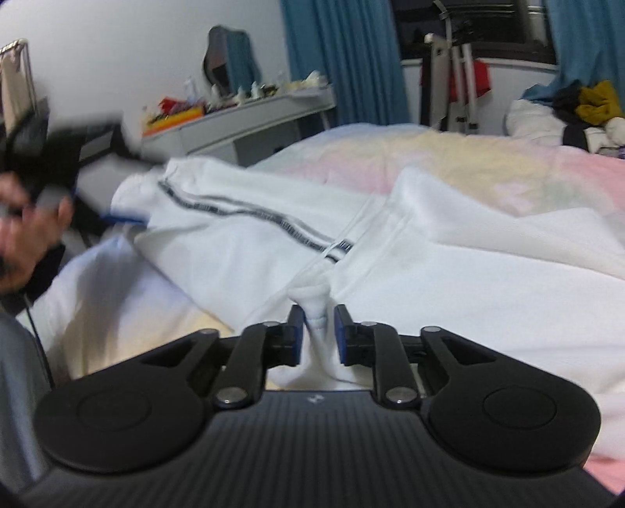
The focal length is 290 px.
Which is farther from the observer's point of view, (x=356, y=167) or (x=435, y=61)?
(x=435, y=61)

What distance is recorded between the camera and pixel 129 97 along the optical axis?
45.45 inches

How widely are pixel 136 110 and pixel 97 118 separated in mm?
225

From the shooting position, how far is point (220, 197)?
397mm

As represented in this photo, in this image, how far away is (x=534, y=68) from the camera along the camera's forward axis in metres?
0.99

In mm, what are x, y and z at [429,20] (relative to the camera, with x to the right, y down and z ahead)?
(705, -1427, 1335)

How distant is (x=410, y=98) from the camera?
1611mm

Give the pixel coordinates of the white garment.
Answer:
[242,250]

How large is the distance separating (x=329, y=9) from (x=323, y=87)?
0.60 meters

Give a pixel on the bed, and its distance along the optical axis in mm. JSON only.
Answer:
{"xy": [449, 156], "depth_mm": 498}

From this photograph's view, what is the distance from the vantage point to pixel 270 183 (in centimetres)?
40.1

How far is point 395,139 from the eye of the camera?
1.924 feet

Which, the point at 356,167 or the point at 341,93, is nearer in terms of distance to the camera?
the point at 356,167

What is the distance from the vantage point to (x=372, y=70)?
157.9 centimetres

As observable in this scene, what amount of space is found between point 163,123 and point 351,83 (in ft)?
4.05

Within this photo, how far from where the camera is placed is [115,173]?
1.22m

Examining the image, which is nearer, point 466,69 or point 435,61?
point 435,61

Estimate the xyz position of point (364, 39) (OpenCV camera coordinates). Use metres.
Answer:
(0.286, -1.282, 1.474)

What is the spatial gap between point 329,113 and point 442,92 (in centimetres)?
103.9
